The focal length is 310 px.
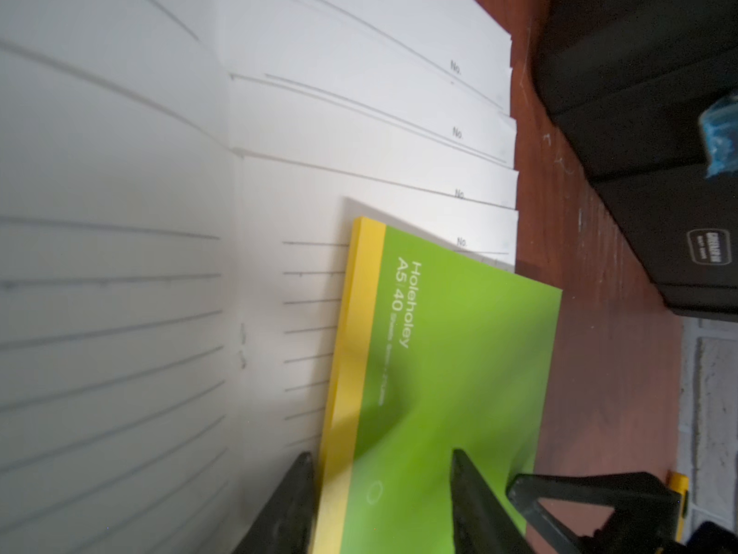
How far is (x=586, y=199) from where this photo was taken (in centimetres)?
22.5

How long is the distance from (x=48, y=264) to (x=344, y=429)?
7.8 cm

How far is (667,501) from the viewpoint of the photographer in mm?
152

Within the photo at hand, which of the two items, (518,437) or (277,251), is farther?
(518,437)

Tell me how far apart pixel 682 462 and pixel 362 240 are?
0.687m

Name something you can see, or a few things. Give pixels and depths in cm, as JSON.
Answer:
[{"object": "yellow spine strip", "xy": [348, 360], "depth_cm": 9.4}]

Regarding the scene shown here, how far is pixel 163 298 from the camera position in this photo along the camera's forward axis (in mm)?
73

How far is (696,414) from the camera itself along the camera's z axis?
1.475 ft

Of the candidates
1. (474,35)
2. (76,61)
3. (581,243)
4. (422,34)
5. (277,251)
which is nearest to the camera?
(76,61)

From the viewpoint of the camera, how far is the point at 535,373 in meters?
0.166

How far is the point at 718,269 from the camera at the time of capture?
0.240 meters

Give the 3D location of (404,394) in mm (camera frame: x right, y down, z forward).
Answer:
(13, 40, 110)

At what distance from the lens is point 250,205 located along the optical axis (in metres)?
0.085

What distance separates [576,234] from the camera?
217 mm

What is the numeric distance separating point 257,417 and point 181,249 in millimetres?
47

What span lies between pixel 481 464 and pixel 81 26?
182mm

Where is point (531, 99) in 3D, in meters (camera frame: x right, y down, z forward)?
(0.095, -0.096, 0.178)

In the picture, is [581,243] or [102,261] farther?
[581,243]
